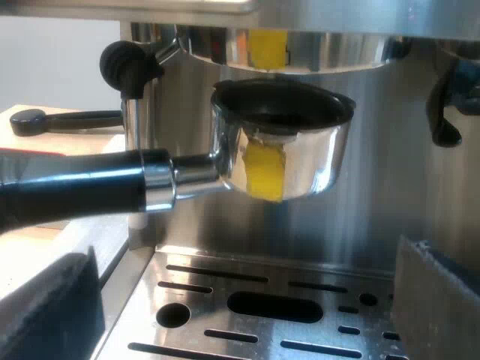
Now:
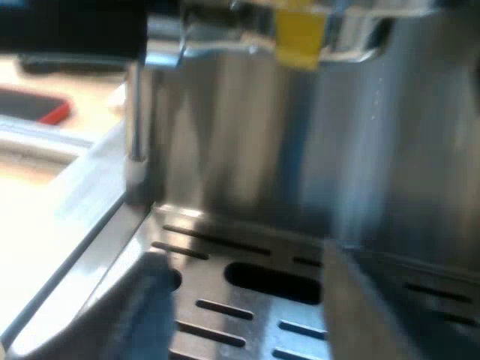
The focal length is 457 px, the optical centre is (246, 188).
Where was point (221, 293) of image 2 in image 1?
[226, 321]
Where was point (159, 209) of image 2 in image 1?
[161, 251]
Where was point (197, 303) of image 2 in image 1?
[205, 332]
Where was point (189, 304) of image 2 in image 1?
[197, 334]
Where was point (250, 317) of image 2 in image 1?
[254, 340]
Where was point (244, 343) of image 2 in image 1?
out of view
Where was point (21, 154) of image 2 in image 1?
hidden
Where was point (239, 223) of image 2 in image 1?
[236, 256]
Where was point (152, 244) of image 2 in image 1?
[158, 284]
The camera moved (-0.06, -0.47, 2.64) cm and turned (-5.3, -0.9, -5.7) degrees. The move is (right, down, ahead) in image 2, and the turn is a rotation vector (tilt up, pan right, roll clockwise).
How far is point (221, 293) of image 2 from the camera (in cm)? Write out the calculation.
Match in image 1: (226, 321)
Lens distortion: small
Corrected for the turn = (226, 321) rotated by (5.3, 0.9, 5.7) degrees = (223, 274)
Parallax in y = 274 − 293 = -19 px
Pixels from centre = 274 − 188 = 86 px
Depth = (focal length × move down − pixels from centre × move ahead) / parallax = (457 × (-0.47) − 86 × 2.64) / (-19) = (-214.79 − 227.04) / (-19) = -441.83 / (-19) = 23.3 cm
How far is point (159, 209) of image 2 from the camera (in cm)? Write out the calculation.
Match in image 1: (161, 251)
Lens distortion: small
Corrected for the turn = (161, 251) rotated by (5.3, 0.9, 5.7) degrees = (165, 200)
Parallax in y = 200 − 209 = -9 px, too small to triangulate
Estimated depth ≈ 28.5 cm
